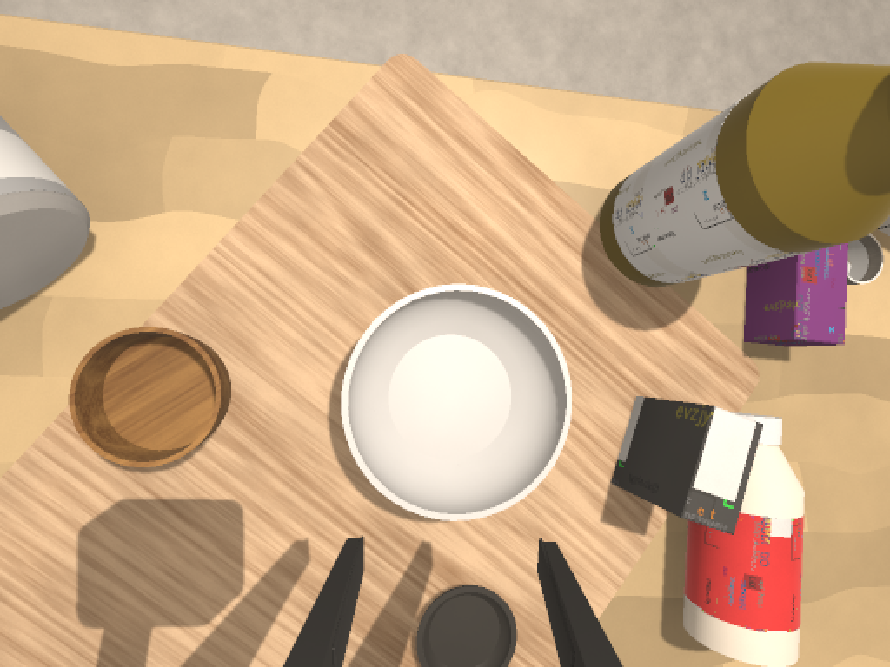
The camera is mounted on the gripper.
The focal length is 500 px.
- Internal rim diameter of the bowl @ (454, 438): 4.0 inches
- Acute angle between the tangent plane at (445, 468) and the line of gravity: 61 deg
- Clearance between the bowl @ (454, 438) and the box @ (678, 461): 1.8 inches
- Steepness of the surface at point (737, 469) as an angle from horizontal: 0 deg
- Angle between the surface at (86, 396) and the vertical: 3 deg
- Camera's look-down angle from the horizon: 80 deg
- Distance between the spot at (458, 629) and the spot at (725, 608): 5.0 inches
